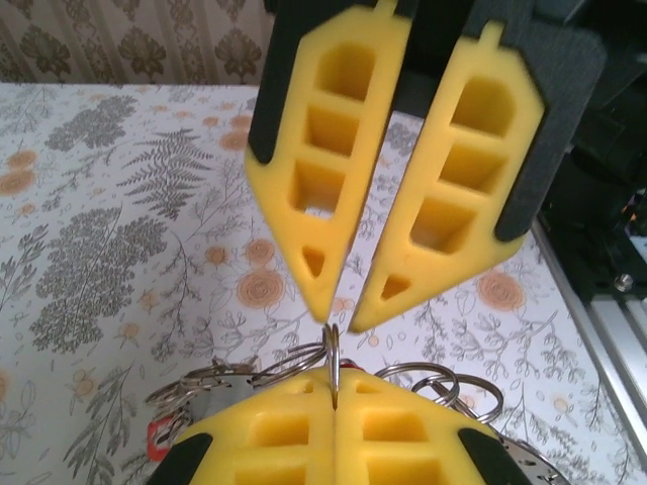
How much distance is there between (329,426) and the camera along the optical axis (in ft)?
0.22

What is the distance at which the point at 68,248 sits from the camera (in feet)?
1.17

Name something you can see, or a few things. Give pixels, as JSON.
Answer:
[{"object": "thin steel split ring", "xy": [333, 349]}]

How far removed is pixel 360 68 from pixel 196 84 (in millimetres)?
610

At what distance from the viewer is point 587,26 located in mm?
96

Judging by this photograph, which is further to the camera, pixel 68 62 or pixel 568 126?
pixel 68 62

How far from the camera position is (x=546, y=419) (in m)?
0.26

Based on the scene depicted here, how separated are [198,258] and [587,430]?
1.059 ft

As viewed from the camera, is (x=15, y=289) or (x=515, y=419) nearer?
(x=515, y=419)

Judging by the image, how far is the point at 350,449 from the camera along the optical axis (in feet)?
0.20

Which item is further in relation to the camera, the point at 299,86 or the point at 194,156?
the point at 194,156

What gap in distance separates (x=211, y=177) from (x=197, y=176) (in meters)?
0.02

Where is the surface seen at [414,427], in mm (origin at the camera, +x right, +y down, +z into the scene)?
(16, 33, 71)

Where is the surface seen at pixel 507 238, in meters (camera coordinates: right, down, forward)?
(0.035, -0.001, 0.076)

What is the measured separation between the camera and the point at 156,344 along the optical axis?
29.6 centimetres

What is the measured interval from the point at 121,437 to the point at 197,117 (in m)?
0.38

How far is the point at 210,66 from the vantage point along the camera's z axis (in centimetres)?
59.0

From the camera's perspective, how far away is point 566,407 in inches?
10.62
